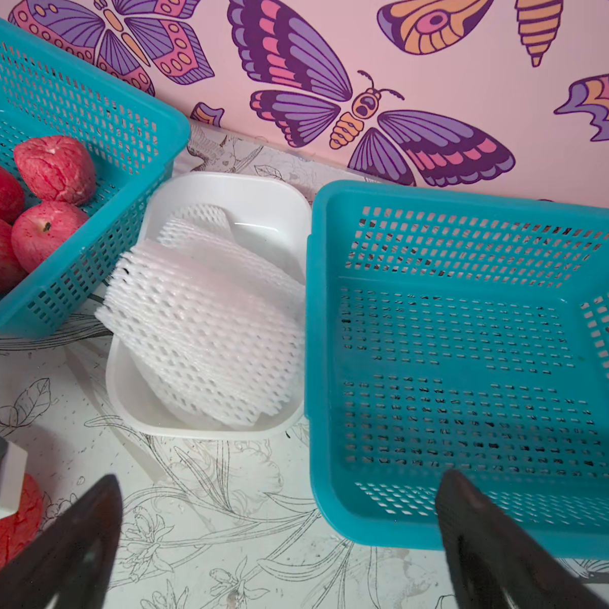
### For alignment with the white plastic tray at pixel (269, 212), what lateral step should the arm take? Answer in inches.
left 0.6in

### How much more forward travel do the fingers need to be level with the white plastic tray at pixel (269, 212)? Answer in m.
0.323m

